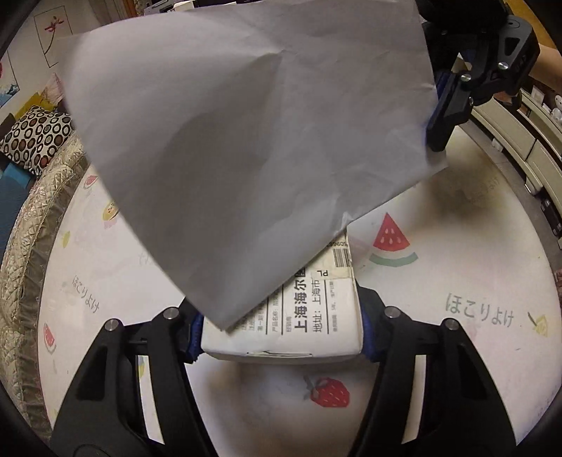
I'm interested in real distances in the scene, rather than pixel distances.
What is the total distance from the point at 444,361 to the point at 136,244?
0.790ft

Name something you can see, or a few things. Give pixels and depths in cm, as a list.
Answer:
- box [309, 316]: 7.3 cm

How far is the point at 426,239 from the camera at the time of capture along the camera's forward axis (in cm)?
14.2

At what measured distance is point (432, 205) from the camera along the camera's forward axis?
6.19 inches

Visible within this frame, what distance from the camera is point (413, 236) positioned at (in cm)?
14.6

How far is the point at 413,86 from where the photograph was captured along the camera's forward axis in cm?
7.8

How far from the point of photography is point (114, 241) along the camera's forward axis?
0.615 ft

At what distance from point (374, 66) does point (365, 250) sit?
0.118 meters

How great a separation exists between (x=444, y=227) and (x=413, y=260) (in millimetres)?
47

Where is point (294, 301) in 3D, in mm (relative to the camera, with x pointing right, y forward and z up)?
(5, 78, -30)

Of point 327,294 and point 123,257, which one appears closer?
point 327,294

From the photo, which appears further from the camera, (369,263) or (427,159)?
(369,263)

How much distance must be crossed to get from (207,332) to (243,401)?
0.253 ft

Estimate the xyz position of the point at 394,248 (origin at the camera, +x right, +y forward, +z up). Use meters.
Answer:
(0.082, 0.143, -0.020)

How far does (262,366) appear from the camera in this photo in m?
0.113

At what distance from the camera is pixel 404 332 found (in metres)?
0.059

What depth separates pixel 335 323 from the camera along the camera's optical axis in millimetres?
71

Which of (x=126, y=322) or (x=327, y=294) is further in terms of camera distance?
(x=126, y=322)
